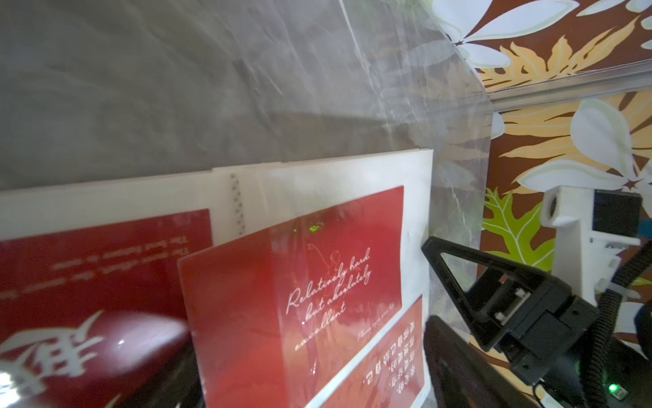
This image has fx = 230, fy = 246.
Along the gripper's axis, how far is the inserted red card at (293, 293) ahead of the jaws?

In the pointing direction, the distance still to close between the jaws and the inserted red card at (293, 293) is 0.6 in.

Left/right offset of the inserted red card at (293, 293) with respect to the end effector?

To line the gripper up with the inserted red card at (293, 293), it needs to move 0.6 in to the left.

